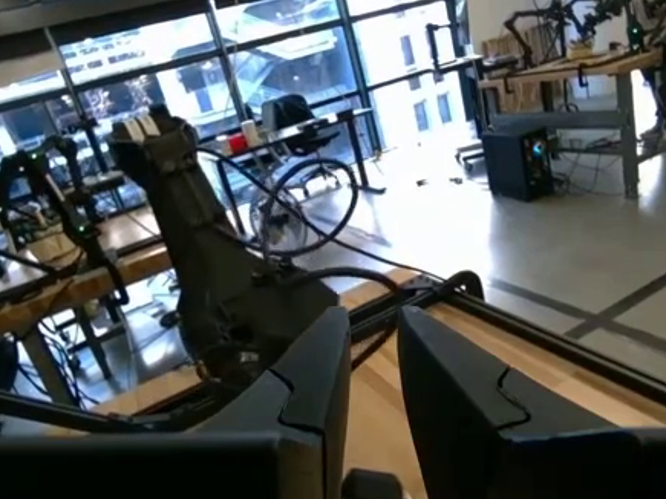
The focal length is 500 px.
1. Quick check: width of the computer tower at pixel column 515, row 144?
0.43 meters
2. Tell me the distance from the camera to the computer tower at pixel column 515, row 144.
3.43 meters
